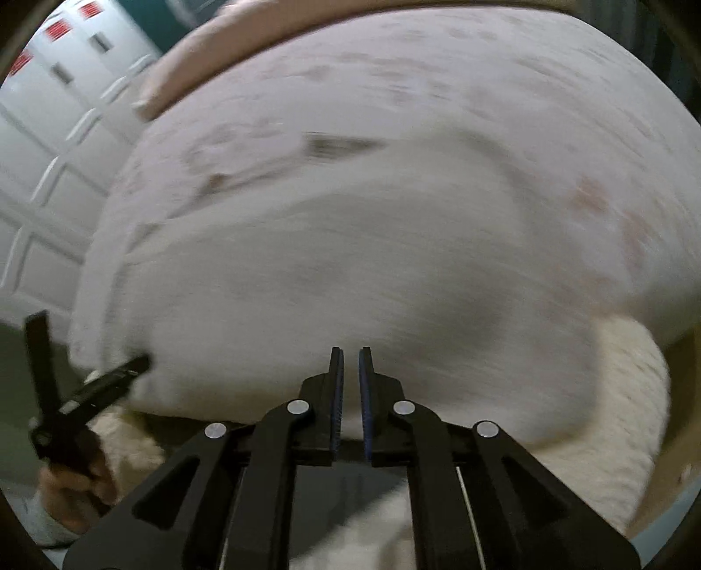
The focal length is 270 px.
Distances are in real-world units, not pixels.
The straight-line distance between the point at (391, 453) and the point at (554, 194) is 220 millimetres.
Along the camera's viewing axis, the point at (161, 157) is 435 millimetres out.
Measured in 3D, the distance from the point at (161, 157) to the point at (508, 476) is 690 millimetres.
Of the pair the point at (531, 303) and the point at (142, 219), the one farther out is the point at (142, 219).
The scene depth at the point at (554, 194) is 164 millimetres.
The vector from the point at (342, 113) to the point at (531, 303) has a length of 283 millimetres.
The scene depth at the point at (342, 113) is 274 millimetres.
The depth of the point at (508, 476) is 48 millimetres.
